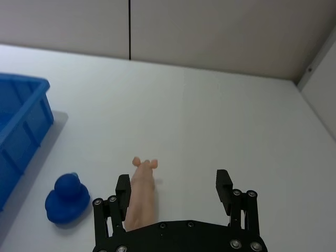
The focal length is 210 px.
Can you tell how far the tabletop at (220,120) is from the camera?
=> 39.6 centimetres
How far does the pale pink pig doll at (142,190) sit from the tabletop at (220,120)?
=> 22.9 centimetres
What is the Euclidean distance between point (163,106) and the rounded blue doll at (66,199)?
=> 23.8 centimetres
Estimate the camera's range to point (179,228).
=> 10.9 centimetres
how far point (121,139) from point (174,137)
=> 8.8 centimetres
What's the z-distance of point (163,106) from the camera?
=> 40.2 centimetres
